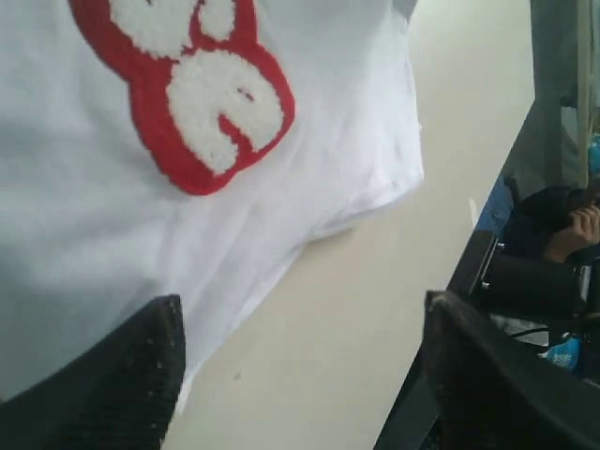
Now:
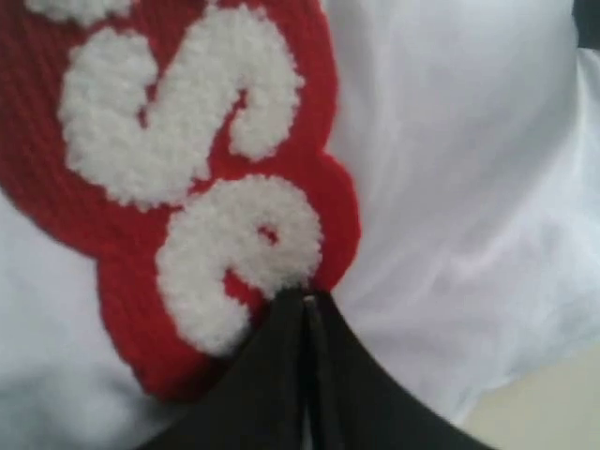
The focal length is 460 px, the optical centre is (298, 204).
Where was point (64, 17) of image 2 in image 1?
out of view
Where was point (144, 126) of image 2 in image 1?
moved
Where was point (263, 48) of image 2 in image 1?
out of view
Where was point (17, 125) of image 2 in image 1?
out of view
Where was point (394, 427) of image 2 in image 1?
on the gripper
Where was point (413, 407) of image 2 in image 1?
on the gripper
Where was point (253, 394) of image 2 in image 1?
on the gripper
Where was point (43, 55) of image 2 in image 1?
out of view
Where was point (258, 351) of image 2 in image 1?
on the gripper
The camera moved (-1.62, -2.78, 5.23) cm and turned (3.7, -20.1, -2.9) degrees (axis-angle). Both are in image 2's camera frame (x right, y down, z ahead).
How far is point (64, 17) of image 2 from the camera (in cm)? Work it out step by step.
Same point in image 1: out of view, so can't triangulate
Depth by eye ≈ 7.1 cm
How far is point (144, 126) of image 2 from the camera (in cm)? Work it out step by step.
Same point in image 1: it moved, so can't triangulate
Depth by eye ≈ 8.2 cm
